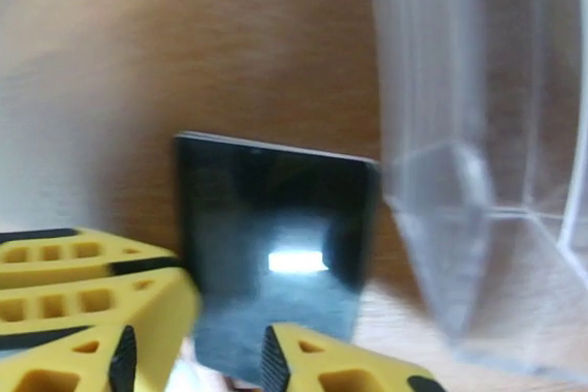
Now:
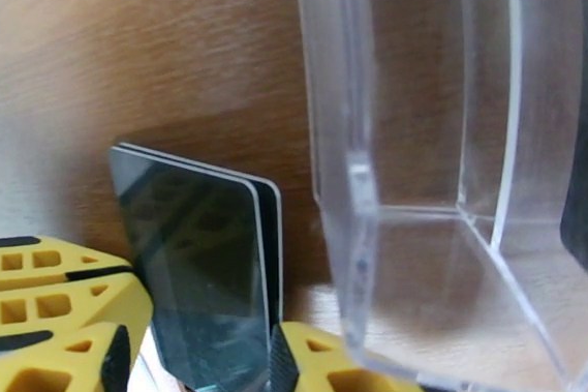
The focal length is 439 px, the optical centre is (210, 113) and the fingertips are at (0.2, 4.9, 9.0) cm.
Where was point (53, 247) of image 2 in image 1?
[94, 239]
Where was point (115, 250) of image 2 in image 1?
[162, 242]
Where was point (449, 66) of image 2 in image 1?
[520, 68]
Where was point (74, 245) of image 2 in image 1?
[117, 237]
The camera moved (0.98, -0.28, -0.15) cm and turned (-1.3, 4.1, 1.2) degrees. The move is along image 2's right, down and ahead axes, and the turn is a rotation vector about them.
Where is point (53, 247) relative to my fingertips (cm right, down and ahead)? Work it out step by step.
Match in image 1: (94, 239)
Lens distortion: too large to triangulate
Estimated depth ≈ 12.8 cm
Right of the camera ≈ -5.0 cm
Down from the camera ≈ 4.3 cm
Offset = (right, down, depth) − fingertips = (-5.0, 4.3, 12.8) − (0.2, 4.9, 9.0) = (-5.2, -0.6, 3.8) cm
If I closed now, would that point be between the fingertips? no
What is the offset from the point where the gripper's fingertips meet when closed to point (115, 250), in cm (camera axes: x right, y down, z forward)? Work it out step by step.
Match in image 1: (162, 242)
Lens distortion: too large to triangulate
Estimated depth ≈ 13.3 cm
Right of the camera ≈ -3.1 cm
Down from the camera ≈ 4.4 cm
Offset = (right, down, depth) − fingertips = (-3.1, 4.4, 13.3) − (0.2, 4.9, 9.0) = (-3.3, -0.5, 4.3) cm
If I closed now, would that point be between the fingertips? no
